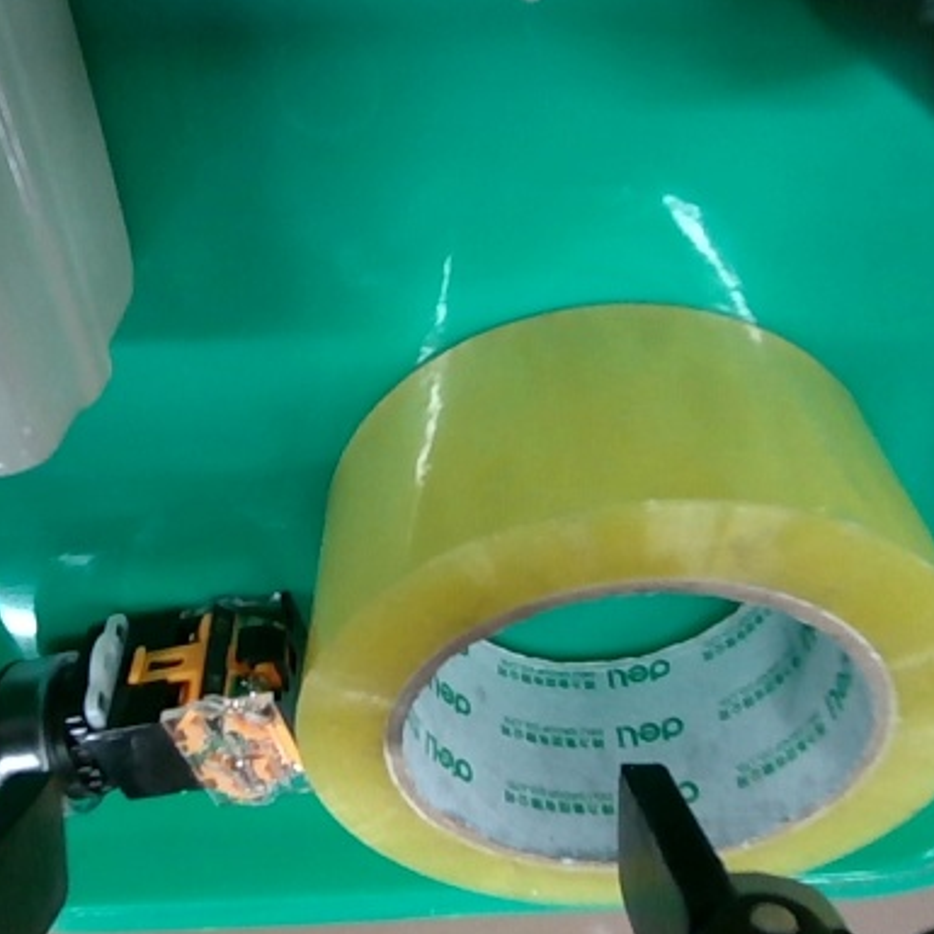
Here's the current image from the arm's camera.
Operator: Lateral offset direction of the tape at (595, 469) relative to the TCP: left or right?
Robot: right
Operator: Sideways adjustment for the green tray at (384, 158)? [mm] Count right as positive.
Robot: 7
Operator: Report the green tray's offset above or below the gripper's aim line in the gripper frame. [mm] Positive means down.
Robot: -105
